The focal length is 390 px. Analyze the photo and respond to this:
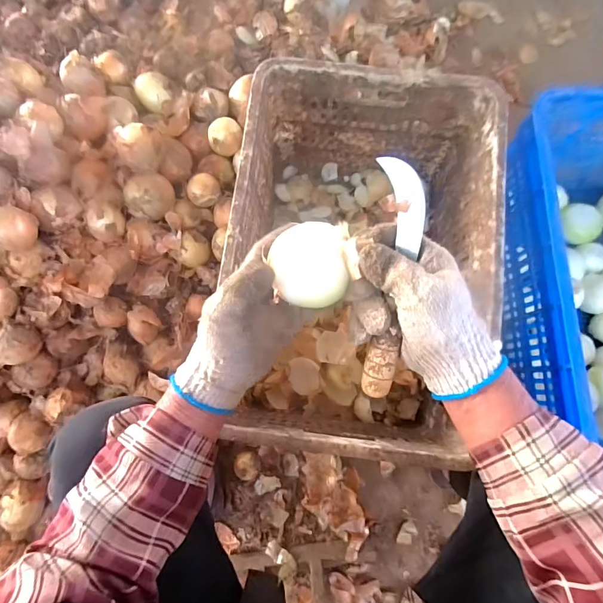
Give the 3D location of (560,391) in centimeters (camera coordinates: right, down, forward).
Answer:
(34.7, 12.1, 52.0)

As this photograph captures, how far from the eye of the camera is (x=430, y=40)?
0.865m

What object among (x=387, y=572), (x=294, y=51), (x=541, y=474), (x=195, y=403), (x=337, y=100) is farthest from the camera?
(x=294, y=51)

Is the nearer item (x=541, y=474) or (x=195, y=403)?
(x=541, y=474)

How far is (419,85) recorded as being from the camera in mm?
571

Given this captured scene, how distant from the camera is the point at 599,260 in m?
0.745

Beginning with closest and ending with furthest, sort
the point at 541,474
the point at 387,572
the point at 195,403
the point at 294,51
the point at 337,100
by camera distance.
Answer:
the point at 541,474 → the point at 195,403 → the point at 337,100 → the point at 387,572 → the point at 294,51

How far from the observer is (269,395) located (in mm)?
665

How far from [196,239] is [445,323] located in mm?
547

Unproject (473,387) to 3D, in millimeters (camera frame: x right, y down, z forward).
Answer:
(118, 59, 268)

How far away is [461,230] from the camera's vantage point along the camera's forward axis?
1.999 ft

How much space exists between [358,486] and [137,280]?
1.780 feet

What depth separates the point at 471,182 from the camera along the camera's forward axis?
23.52 inches

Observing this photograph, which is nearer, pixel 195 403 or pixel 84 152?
pixel 195 403

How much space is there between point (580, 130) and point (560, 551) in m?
0.656

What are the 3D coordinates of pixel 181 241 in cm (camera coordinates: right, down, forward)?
(-21.5, -10.7, 69.4)

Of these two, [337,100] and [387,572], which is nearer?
[337,100]

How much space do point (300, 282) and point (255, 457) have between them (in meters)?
0.520

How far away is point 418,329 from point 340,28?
84.6 centimetres

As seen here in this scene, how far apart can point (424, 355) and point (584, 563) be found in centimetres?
15.1

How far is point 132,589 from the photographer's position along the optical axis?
0.265 meters

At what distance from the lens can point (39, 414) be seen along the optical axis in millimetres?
672

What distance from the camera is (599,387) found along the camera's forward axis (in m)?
0.658
